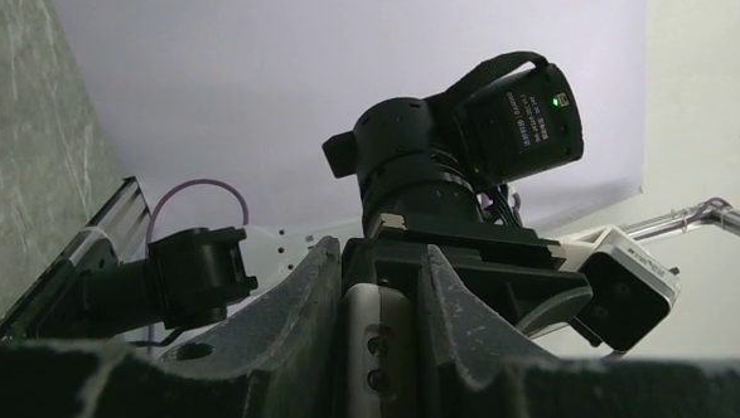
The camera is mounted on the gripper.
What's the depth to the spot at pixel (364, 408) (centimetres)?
10.2 cm

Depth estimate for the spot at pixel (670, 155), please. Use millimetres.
1015 mm

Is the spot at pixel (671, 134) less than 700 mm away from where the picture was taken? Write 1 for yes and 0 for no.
0

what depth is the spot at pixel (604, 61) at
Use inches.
34.3 in

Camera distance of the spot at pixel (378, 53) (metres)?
0.774 m

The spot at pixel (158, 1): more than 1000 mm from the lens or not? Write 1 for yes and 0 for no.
0

